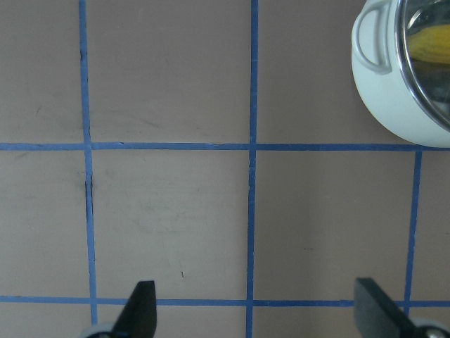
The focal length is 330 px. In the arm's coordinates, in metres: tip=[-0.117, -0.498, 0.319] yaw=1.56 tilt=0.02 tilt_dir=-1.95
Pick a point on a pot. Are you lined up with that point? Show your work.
Pot: at (394, 105)
Where the gripper would land: (239, 187)
Offset right in the image ≈ 0.176 m
Offset up in the image ≈ 0.108 m
Image right, in the arm's axes = (cos(yaw), sin(yaw)) = (cos(1.56), sin(1.56)) = (0.011, 1.000)
Image up, in the arm's axes = (-sin(yaw), cos(yaw)) = (-1.000, 0.011)
Move = offset right * image right + offset up * image up = 0.176 * (0.011, 1.000) + 0.108 * (-1.000, 0.011) = (-0.106, 0.177) m
Target = tip + move = (-0.117, -0.498) + (-0.106, 0.177) = (-0.223, -0.321) m
Distance to move = sqrt((-0.106)^2 + 0.177^2) = 0.206 m
Lined up (within 0.02 m)? 0.206 >= 0.02, so no
